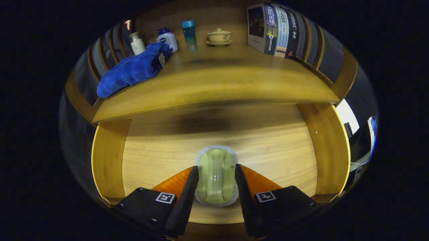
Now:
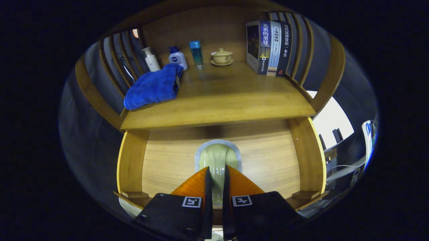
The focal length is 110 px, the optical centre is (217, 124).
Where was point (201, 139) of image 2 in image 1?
[189, 134]
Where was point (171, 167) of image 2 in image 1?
[151, 172]
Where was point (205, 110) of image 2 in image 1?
[194, 87]
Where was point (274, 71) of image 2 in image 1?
[284, 51]
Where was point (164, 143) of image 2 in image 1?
[144, 140]
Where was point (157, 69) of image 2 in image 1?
[142, 51]
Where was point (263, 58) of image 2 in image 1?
[270, 36]
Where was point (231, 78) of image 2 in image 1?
[231, 54]
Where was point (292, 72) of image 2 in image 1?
[303, 55]
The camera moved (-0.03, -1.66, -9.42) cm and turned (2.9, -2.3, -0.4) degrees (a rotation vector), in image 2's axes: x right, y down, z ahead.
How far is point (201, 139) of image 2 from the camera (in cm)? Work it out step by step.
Match in image 1: (189, 134)
Lens distortion: small
Without the rotation = (189, 134) rotated by (-2.9, 2.3, 0.4) degrees = (193, 139)
Parallax in x = 193 - 201 = -8 px, too small to triangulate
Depth ≈ 32.8 cm
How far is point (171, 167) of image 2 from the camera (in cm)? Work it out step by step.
Match in image 1: (151, 172)
Lens distortion: too large to triangulate
Depth ≈ 28.1 cm
